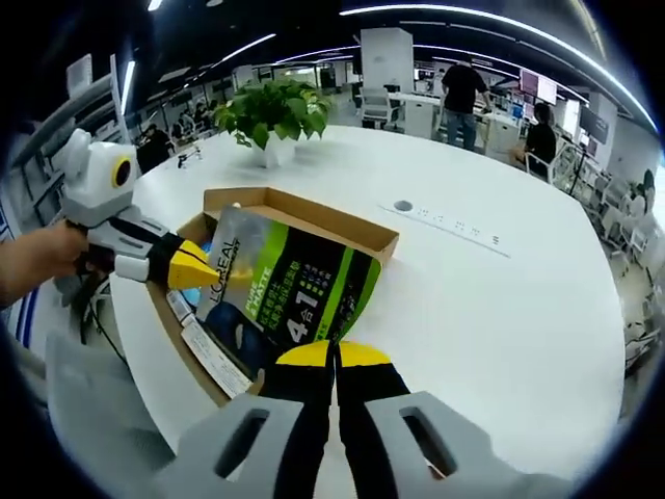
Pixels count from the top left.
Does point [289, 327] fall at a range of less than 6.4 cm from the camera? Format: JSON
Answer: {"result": false}
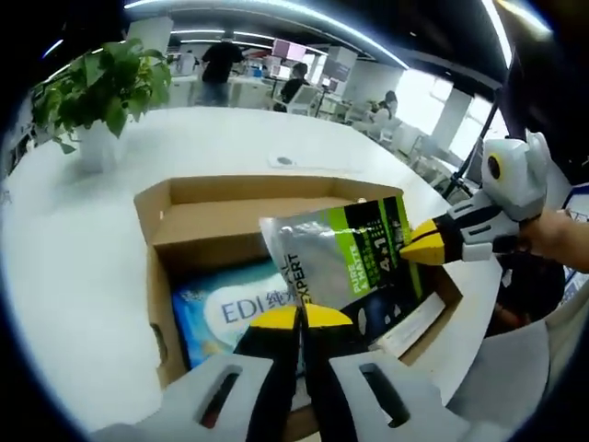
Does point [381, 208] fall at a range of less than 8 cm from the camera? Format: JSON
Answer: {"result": false}
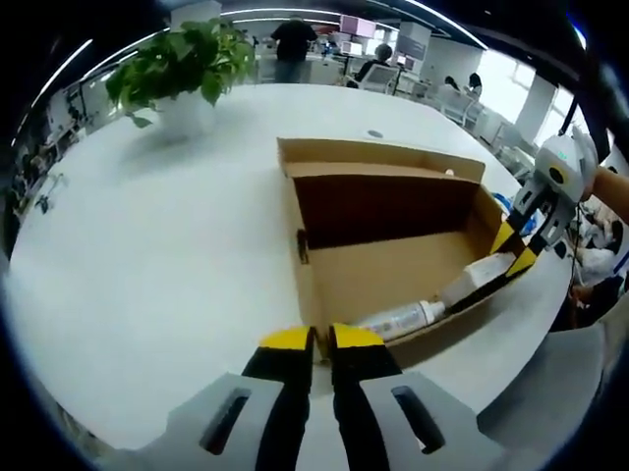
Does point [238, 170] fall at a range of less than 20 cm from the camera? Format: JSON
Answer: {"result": false}
